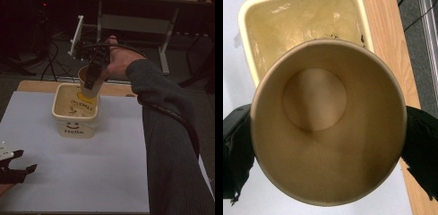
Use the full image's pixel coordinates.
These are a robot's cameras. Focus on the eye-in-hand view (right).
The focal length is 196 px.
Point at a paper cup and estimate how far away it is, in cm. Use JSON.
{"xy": [328, 121], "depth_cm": 17.1}
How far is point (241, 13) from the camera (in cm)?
22.8
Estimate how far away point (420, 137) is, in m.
0.079
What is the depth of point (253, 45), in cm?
24.0
